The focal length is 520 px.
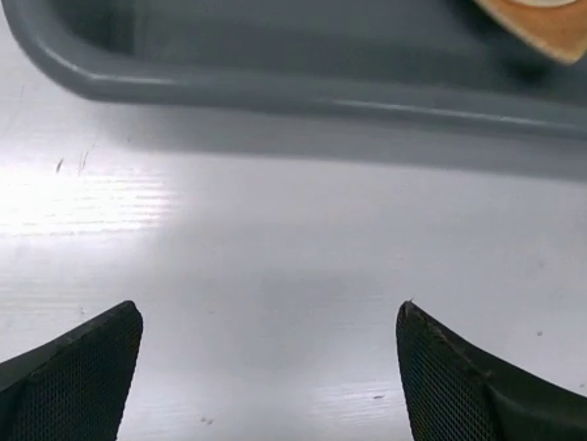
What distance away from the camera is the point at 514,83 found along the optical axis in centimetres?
43.1

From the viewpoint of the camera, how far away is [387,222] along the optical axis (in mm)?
408

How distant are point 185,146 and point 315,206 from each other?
10.6cm

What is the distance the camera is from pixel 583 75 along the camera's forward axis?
44.7 centimetres

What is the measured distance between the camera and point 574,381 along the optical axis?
45.0cm

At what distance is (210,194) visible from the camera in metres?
0.376

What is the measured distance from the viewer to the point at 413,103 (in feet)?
0.849

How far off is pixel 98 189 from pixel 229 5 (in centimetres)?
16.1

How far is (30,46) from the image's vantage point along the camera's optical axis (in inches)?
8.57

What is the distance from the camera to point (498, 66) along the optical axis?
428 mm

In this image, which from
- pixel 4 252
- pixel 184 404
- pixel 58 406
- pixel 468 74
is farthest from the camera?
pixel 468 74

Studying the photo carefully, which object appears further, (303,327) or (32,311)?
(303,327)

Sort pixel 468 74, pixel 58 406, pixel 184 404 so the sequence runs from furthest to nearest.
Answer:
pixel 468 74
pixel 184 404
pixel 58 406

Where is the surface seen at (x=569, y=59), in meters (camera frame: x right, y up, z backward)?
(0.190, 0.110, -0.362)

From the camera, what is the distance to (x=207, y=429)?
0.374m

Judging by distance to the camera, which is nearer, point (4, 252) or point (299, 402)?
point (4, 252)

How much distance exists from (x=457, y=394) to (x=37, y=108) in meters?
0.345

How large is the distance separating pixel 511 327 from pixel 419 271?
10.0cm

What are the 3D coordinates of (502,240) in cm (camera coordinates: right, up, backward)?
(17.5, -1.7, -43.3)

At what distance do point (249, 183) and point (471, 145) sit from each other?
18.6cm

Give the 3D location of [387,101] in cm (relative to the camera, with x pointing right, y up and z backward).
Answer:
(4.6, 5.8, -25.6)

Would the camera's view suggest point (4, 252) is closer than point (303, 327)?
Yes
